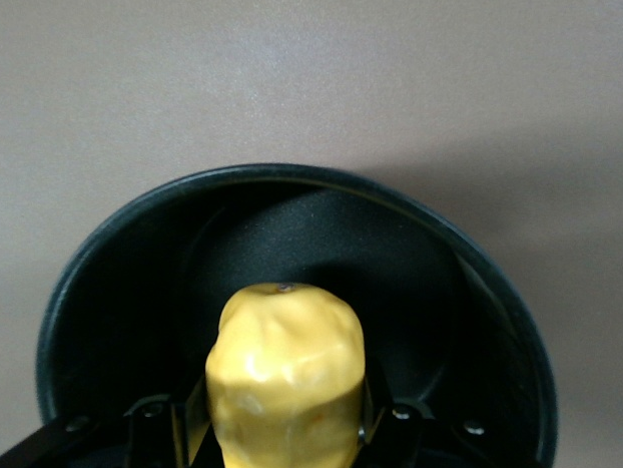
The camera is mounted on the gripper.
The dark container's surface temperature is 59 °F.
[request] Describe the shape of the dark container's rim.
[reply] round
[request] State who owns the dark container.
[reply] I can't tell from the photo who owns the dark container.
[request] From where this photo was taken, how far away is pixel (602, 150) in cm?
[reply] 17.1 cm
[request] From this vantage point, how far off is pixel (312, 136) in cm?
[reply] 18.7 cm
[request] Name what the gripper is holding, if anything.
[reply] a lumpy yellow object
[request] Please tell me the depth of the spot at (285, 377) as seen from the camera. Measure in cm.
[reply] 12.6 cm
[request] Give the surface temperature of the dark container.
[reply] 59 °F
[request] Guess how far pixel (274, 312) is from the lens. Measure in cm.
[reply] 13.4 cm
